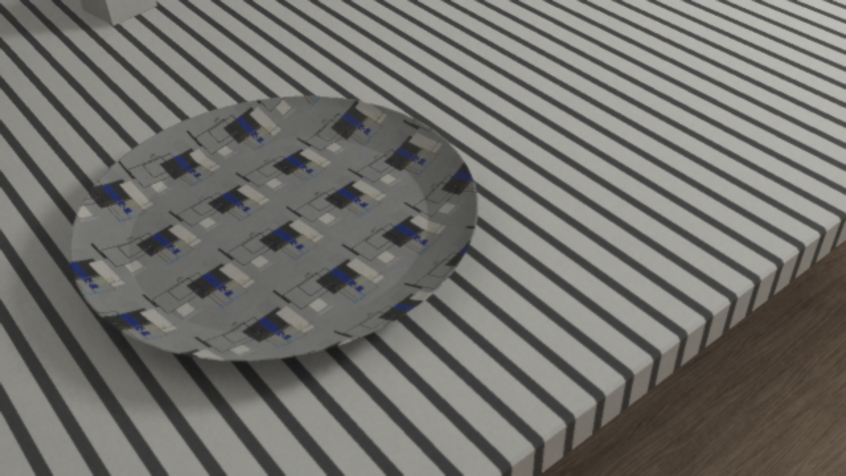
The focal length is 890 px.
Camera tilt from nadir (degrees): 48
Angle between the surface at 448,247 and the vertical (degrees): 66
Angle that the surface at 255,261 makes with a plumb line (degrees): 90
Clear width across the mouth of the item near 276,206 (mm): 242
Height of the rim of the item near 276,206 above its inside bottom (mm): 13
